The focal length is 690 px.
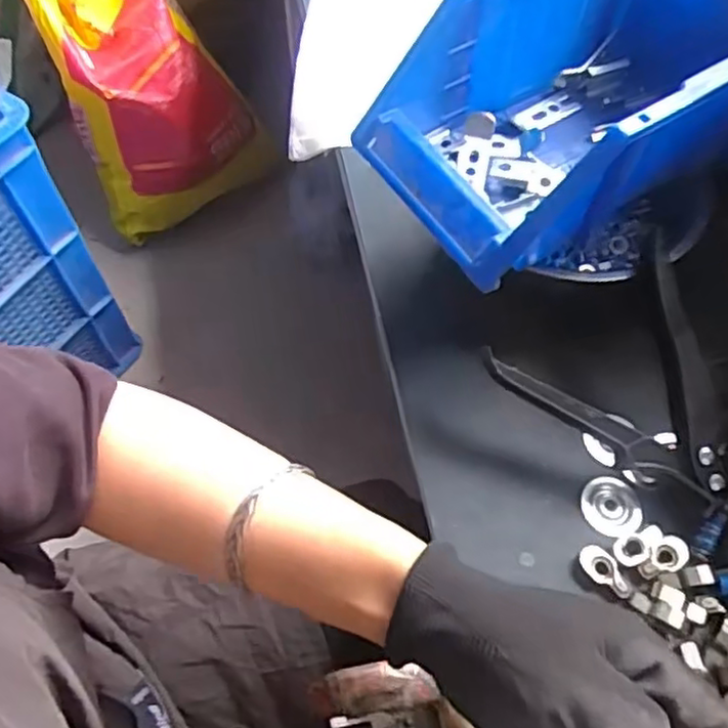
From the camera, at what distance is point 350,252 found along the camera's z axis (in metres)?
1.247

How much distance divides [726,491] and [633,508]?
0.057 meters

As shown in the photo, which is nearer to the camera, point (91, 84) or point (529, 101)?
point (529, 101)

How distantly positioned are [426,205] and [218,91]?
838 mm

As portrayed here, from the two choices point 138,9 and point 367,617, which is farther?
point 138,9

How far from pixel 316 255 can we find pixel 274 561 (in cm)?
98.1

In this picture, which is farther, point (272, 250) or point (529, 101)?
point (272, 250)

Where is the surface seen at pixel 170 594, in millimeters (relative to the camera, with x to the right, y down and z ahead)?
(-144, 170, 523)

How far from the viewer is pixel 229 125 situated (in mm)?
1155

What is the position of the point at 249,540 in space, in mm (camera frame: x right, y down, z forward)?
(-55, 83, 333)

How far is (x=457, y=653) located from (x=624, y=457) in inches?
7.33

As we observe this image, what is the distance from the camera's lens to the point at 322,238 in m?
1.240

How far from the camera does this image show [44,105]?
1.365 metres

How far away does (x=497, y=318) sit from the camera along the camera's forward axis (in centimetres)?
53.2

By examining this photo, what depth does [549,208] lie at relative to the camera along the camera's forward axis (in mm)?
384

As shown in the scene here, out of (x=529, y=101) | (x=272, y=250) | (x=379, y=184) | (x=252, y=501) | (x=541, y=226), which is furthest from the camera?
(x=272, y=250)

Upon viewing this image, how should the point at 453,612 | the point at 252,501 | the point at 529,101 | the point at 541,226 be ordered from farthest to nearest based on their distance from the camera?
1. the point at 529,101
2. the point at 541,226
3. the point at 252,501
4. the point at 453,612

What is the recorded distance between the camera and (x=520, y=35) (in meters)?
0.470

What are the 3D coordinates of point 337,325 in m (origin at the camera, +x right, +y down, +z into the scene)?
(-0.052, -0.078, 1.330)

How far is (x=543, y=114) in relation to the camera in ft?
1.686

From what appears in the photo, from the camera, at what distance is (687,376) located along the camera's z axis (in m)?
0.434

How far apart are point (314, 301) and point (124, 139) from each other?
44.7cm

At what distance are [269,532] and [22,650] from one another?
11.2cm
